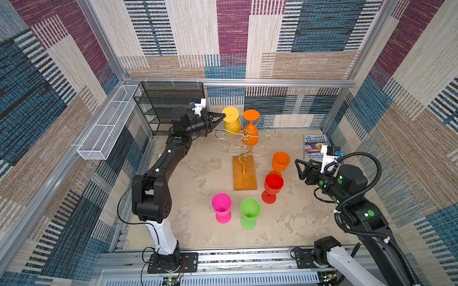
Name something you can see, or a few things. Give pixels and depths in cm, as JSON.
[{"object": "green plastic wine glass", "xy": [250, 208], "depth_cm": 81.1}, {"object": "pink plastic wine glass", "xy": [221, 202], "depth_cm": 81.1}, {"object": "aluminium base rail", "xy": [270, 268], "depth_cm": 74.2}]
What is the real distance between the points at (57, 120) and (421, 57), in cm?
124.6
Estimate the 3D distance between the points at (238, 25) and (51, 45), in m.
0.666
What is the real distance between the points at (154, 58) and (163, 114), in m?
0.365
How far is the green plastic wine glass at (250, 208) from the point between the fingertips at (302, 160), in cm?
31.5
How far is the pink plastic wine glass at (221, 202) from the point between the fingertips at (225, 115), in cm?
38.8
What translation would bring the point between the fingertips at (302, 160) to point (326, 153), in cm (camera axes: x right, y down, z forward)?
3.4, -2.9, -10.6
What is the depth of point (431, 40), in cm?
59.0
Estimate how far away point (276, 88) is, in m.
1.045
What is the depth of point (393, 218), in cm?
75.1
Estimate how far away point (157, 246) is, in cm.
60.6
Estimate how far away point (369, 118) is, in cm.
86.8
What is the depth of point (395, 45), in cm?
72.1
